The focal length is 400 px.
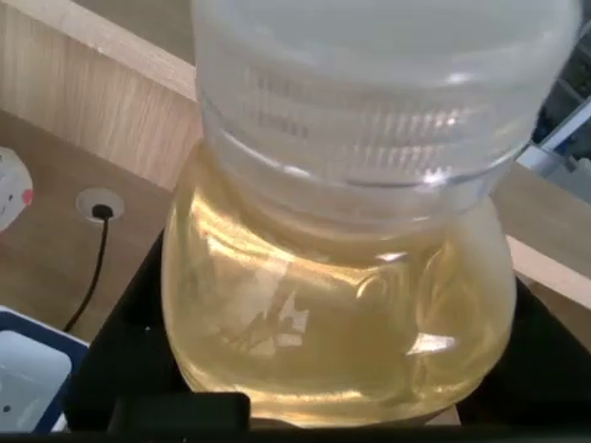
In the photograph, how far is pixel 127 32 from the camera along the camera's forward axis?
0.25 metres

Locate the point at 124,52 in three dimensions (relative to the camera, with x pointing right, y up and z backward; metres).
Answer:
(-0.112, 0.111, -0.255)

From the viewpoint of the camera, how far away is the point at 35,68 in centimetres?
46.4

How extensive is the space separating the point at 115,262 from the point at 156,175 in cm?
14.6

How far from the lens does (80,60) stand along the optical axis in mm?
454

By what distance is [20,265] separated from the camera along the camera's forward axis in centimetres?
39.1

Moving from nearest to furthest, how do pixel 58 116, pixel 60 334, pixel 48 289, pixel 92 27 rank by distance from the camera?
1. pixel 92 27
2. pixel 60 334
3. pixel 48 289
4. pixel 58 116

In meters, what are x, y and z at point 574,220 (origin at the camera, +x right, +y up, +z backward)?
(0.285, 0.001, -0.425)

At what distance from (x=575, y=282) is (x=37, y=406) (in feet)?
1.41

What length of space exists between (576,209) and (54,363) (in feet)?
1.72

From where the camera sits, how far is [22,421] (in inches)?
10.48

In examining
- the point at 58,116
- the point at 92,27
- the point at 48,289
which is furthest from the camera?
the point at 58,116

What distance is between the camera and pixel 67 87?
47.6 centimetres

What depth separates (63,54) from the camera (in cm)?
45.0

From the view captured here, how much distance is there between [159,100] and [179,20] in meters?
0.20

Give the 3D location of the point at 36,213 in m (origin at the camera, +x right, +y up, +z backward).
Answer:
(-0.296, 0.009, -0.438)

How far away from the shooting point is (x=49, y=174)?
1.577 feet

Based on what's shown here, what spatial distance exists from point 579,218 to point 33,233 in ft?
1.92

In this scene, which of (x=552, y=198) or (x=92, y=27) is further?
(x=552, y=198)

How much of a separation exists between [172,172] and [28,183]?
0.17m

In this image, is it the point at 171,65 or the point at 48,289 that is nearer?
the point at 171,65

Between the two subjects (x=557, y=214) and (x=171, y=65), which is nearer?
(x=171, y=65)

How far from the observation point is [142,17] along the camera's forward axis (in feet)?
0.88
